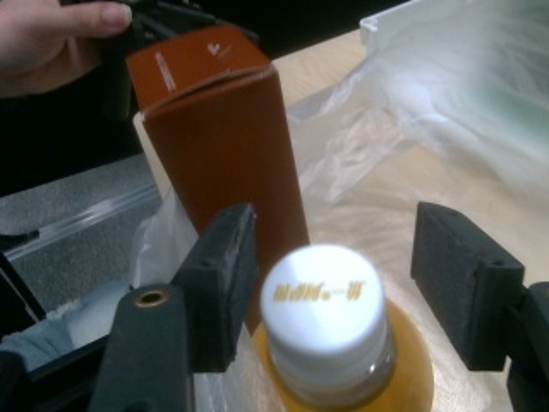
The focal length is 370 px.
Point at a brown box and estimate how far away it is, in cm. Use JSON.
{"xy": [205, 76], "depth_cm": 12.5}
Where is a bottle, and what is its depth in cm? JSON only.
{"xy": [338, 342], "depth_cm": 7.8}
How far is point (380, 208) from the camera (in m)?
0.327
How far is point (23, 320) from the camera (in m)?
0.508
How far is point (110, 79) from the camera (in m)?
0.335
